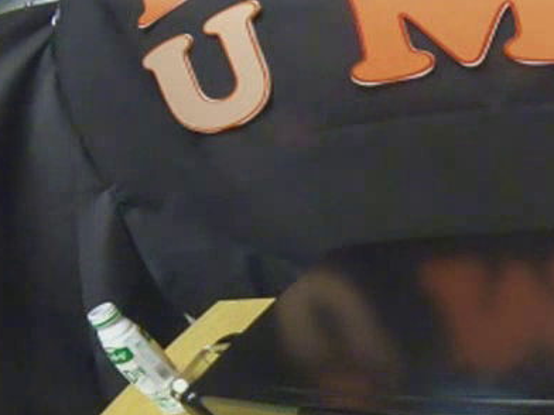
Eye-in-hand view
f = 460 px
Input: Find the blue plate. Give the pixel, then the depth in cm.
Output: No blue plate in this image
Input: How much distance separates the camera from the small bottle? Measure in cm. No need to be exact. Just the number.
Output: 55
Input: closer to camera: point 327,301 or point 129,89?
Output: point 327,301
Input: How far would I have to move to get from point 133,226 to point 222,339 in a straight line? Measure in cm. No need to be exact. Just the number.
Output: 51
